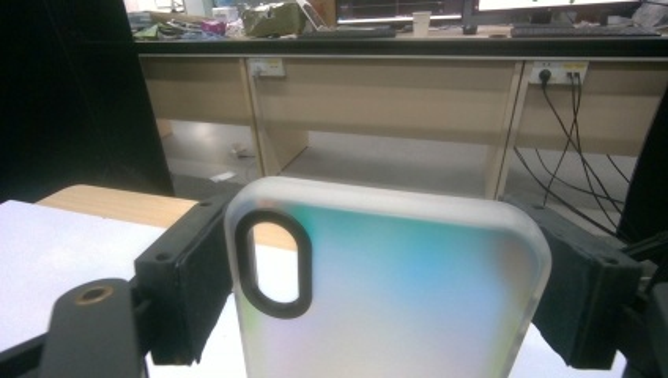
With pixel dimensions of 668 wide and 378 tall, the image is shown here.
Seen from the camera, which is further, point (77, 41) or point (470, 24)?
point (470, 24)

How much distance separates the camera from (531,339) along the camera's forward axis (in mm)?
289

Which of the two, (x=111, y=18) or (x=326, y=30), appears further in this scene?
(x=326, y=30)

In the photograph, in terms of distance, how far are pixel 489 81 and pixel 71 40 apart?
1.54m

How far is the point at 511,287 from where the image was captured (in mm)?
73

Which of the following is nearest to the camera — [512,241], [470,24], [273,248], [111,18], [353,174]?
[512,241]

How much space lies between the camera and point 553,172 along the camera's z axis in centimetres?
161.1

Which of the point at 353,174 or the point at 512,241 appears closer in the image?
the point at 512,241

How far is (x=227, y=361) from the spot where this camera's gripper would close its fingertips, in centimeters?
23.8

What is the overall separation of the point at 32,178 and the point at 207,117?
80.4 centimetres

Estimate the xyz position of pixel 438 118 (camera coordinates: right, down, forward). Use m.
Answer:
(0.449, -0.303, 1.468)

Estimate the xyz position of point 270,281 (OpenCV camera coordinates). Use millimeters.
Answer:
(-68, 97, 363)

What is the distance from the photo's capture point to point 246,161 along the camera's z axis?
2.16m

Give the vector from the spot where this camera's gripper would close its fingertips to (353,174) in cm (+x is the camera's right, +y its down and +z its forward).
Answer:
(10.2, -9.4, 183.7)

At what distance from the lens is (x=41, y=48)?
1174mm

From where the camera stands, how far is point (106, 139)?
137.6 centimetres

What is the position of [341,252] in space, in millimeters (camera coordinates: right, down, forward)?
(2, 14, 76)

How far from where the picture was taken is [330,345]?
0.288 feet

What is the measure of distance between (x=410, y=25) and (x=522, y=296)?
1.73 m

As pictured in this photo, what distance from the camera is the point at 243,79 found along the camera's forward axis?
162.7cm

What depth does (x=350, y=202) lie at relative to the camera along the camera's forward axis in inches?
2.85

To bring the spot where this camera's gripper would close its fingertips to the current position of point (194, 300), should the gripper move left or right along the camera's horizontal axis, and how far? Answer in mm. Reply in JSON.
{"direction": "left", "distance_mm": 40}

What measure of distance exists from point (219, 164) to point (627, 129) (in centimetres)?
199.8

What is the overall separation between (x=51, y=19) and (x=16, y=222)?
3.479ft

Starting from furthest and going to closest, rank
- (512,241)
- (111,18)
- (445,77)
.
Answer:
1. (445,77)
2. (111,18)
3. (512,241)

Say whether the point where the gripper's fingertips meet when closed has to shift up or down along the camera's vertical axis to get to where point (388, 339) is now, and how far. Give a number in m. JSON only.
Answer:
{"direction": "down", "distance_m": 0.031}

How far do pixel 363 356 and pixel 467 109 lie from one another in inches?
58.15
